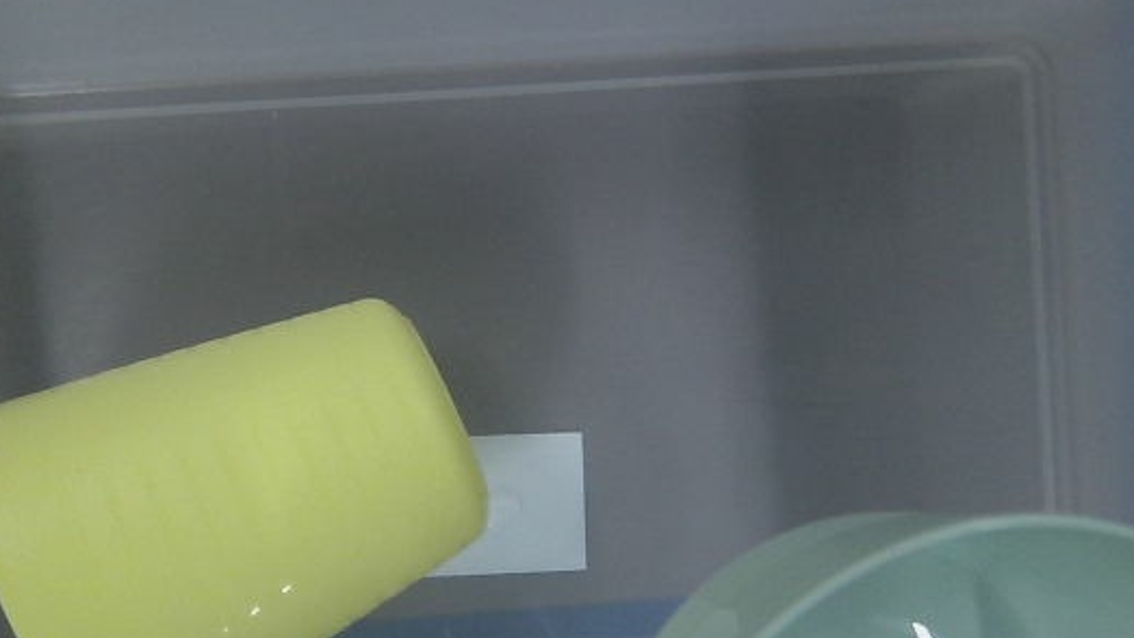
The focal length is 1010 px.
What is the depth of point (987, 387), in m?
0.263
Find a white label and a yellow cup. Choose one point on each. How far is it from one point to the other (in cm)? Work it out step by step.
White label: at (536, 532), depth ≈ 25.5 cm
Yellow cup: at (196, 511), depth ≈ 17.7 cm
Gap in the image plane ≈ 6.2 cm
Depth gap = 25.5 − 17.7 = 7.8 cm
Distance = √(gap in the image plane² + depth gap²) = √(6.2² + 7.8²) = 10.0 cm
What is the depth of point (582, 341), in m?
0.253
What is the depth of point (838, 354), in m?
0.259
